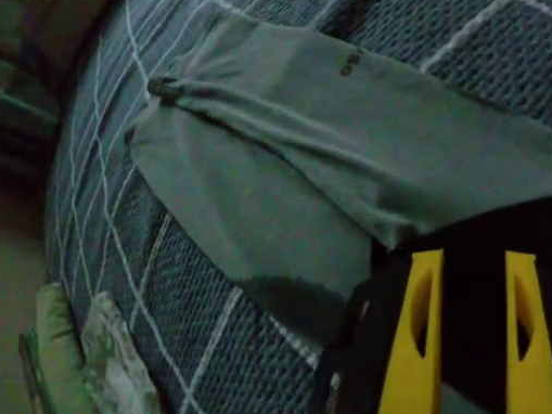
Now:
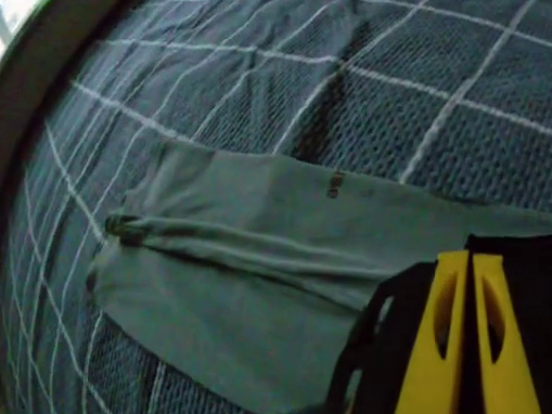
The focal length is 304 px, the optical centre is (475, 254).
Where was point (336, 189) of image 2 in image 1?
[351, 67]
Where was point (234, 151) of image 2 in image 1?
[276, 23]
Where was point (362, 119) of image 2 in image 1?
[405, 1]
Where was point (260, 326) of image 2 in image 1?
[246, 190]
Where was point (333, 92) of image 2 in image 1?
out of view
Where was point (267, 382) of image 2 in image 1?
[238, 244]
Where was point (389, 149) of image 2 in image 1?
[422, 33]
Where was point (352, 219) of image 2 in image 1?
[357, 99]
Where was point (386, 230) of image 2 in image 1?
[386, 115]
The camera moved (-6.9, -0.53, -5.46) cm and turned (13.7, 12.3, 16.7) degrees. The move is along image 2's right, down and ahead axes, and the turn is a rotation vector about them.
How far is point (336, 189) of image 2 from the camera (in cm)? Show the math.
Same point in image 1: (351, 67)
Lens distortion: too large to triangulate
Depth by eye: about 31.2 cm
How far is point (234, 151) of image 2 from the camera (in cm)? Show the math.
Same point in image 1: (276, 23)
Lens distortion: too large to triangulate
Depth by eye: about 32.9 cm
